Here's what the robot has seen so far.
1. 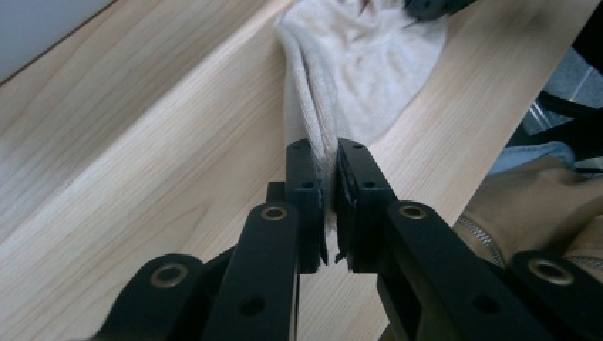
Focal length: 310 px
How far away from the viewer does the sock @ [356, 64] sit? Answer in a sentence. The camera's distance to the sock @ [356, 64] comes out to 7.0 inches.
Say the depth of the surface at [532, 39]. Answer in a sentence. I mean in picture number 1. From where the picture was taken, the surface at [532, 39] is about 9.3 inches away.
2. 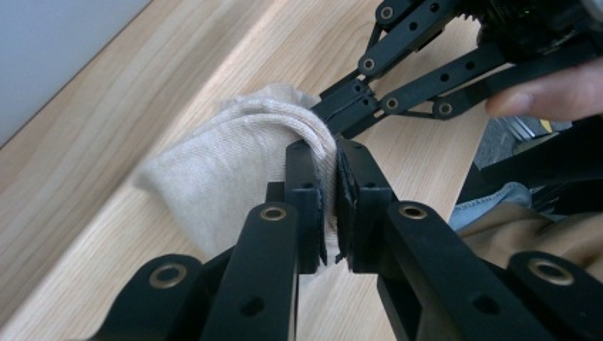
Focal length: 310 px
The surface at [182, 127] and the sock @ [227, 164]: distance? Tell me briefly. Straight-line distance, the surface at [182, 127] to the sock @ [227, 164]: 2.0 inches.
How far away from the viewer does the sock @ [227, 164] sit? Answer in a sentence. From the viewpoint of this photo, the sock @ [227, 164] is 4.6 inches away.
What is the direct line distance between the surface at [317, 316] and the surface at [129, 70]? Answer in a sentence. The surface at [129, 70] lies at a distance from the surface at [317, 316] of about 6.2 inches.
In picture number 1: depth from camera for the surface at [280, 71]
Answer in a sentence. The camera is separated from the surface at [280, 71] by 6.6 inches.
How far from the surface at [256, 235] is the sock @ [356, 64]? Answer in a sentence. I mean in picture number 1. Taking depth into account, the sock @ [356, 64] and the surface at [256, 235] are 5.6 inches apart.
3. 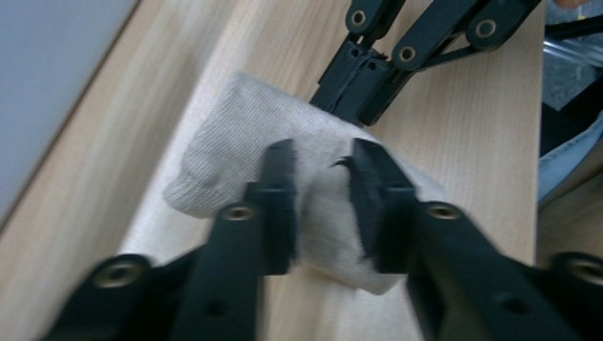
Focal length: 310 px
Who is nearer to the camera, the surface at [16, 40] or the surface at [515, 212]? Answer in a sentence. Looking at the surface at [16, 40] and the surface at [515, 212], the camera sits closer to the surface at [16, 40].
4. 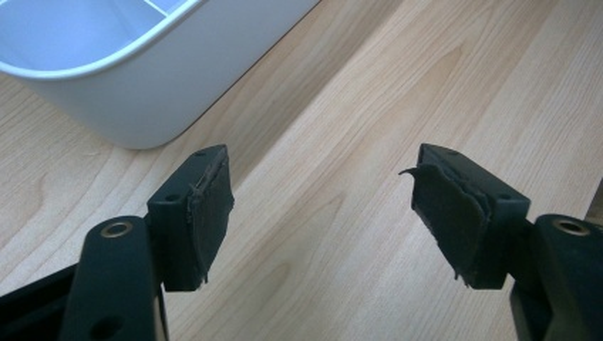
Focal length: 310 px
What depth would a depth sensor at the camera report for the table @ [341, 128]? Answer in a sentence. The photo places the table @ [341, 128] at a depth of 7.5 inches.
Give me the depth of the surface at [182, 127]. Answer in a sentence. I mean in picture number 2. Looking through the camera, the surface at [182, 127] is about 6.1 inches away.
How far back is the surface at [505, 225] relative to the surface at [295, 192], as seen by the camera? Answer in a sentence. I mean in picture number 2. Subtracting the depth of the surface at [295, 192] from that of the surface at [505, 225] gives 7.6 inches.
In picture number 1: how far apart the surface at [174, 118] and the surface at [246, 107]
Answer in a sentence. The surface at [246, 107] lies at a distance from the surface at [174, 118] of about 1.4 inches.
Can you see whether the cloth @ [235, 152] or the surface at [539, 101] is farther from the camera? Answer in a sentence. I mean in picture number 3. In terms of distance to the camera, between the cloth @ [235, 152] and the surface at [539, 101] the larger belongs to the surface at [539, 101].
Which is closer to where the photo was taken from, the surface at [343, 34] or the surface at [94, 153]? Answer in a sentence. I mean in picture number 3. When the surface at [343, 34] and the surface at [94, 153] are compared by distance to the camera, the closer is the surface at [94, 153].
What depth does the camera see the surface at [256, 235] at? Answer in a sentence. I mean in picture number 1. In camera coordinates, the surface at [256, 235] has a depth of 2.6 inches.
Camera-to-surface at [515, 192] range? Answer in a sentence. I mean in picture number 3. Measured from the camera, the surface at [515, 192] is 5.9 inches away.
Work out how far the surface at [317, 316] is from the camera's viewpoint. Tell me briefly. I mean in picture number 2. The surface at [317, 316] is at a depth of 6.6 inches.
